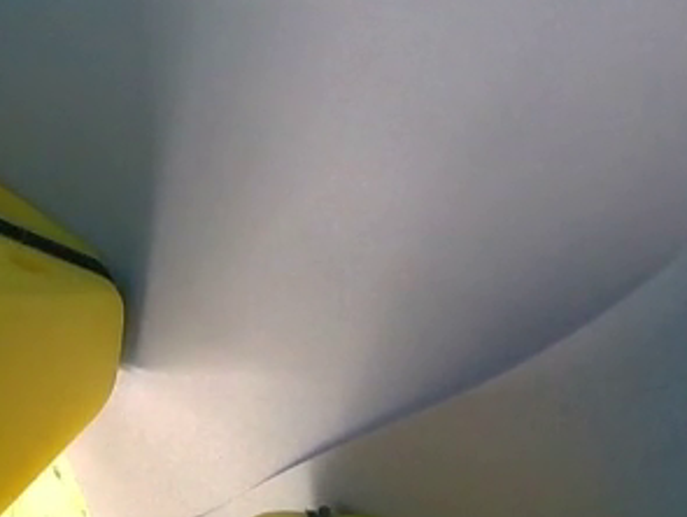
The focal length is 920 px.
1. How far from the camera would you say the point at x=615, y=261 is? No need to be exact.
8 centimetres
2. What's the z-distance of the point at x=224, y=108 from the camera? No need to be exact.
10 centimetres
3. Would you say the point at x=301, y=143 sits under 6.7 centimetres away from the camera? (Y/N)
N
